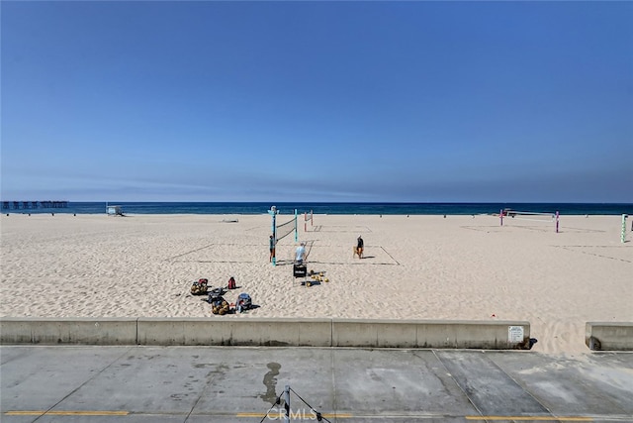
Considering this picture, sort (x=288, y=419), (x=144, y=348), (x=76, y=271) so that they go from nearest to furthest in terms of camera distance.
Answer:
(x=288, y=419), (x=144, y=348), (x=76, y=271)

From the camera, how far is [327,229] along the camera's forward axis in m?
34.2

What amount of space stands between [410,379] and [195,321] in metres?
3.99

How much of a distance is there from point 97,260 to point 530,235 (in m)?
31.3

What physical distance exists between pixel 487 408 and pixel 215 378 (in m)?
4.00

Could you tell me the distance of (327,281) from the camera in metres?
11.9

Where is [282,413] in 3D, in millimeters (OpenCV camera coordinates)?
(-455, 2688, 4488)

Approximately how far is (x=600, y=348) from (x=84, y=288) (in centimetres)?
1364

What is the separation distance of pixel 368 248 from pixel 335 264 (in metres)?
5.52

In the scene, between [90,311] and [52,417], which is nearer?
[52,417]

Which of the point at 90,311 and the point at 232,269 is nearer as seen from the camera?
the point at 90,311

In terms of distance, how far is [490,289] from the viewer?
36.8 ft

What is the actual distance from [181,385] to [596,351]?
745 centimetres

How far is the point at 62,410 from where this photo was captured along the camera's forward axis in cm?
452

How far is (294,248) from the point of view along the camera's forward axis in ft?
68.0

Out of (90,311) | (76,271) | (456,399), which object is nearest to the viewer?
(456,399)

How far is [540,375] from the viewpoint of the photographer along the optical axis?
5.46 m

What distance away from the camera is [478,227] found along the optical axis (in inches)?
1481

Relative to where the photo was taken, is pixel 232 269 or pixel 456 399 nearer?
pixel 456 399

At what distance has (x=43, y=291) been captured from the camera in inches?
411

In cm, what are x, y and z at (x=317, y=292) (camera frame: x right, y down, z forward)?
(5, 254, 1057)

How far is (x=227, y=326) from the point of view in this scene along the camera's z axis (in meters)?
6.43

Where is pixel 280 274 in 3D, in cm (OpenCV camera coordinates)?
(-139, 244, 1301)
